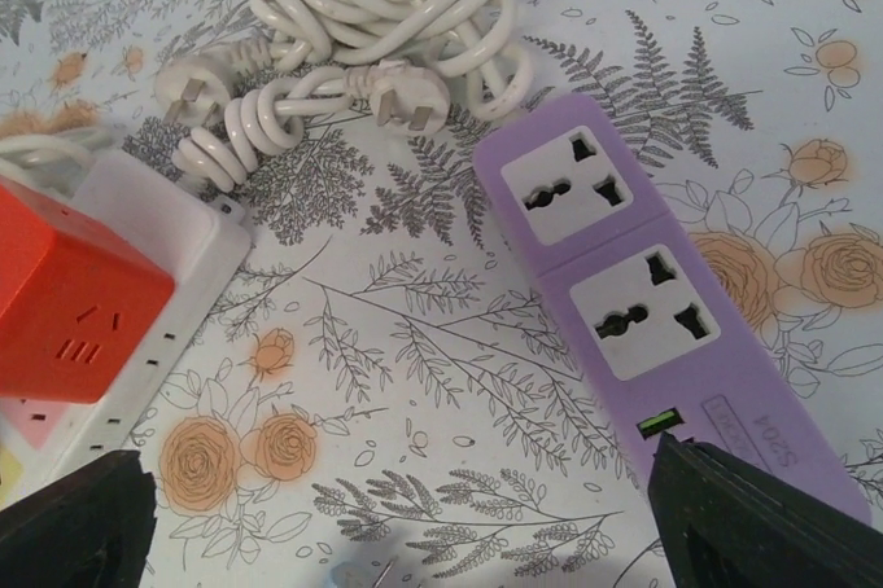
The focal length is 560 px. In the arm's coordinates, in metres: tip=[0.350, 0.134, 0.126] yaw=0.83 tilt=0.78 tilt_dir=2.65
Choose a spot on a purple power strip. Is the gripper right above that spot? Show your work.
Purple power strip: at (676, 361)
Spot straight below the gripper: (494, 469)
Error right in the picture ≈ 0.060 m
Error up in the picture ≈ 0.031 m
Picture right, in the arm's axes = (cos(yaw), sin(yaw)) = (cos(0.83), sin(0.83)) = (0.675, 0.738)
Picture up, in the arm's axes = (-sin(yaw), cos(yaw)) = (-0.738, 0.675)
Move = error right × picture right + error up × picture up = 0.060 × (0.675, 0.738) + 0.031 × (-0.738, 0.675) = (0.018, 0.065) m
Target = tip + move = (0.350, 0.134) + (0.018, 0.065) = (0.368, 0.199) m
Distance to move = √(0.018² + 0.065²) = 0.067 m
Lined up (within 0.02 m)? 0.067 ≥ 0.02, so no
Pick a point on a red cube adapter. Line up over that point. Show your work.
Red cube adapter: at (16, 297)
Spot straight below the gripper: (494, 469)
Error right in the picture ≈ -0.130 m
Error up in the picture ≈ 0.050 m
Picture right, in the arm's axes = (cos(yaw), sin(yaw)) = (cos(0.83), sin(0.83)) = (0.675, 0.738)
Picture up, in the arm's axes = (-sin(yaw), cos(yaw)) = (-0.738, 0.675)
Move = error right × picture right + error up × picture up = -0.130 × (0.675, 0.738) + 0.050 × (-0.738, 0.675) = (-0.125, -0.062) m
Target = tip + move = (0.350, 0.134) + (-0.125, -0.062) = (0.225, 0.072) m
Distance to move = √((-0.125)² + (-0.062)²) = 0.140 m
Already lined up (within 0.02 m)? 0.140 ≥ 0.02, so no
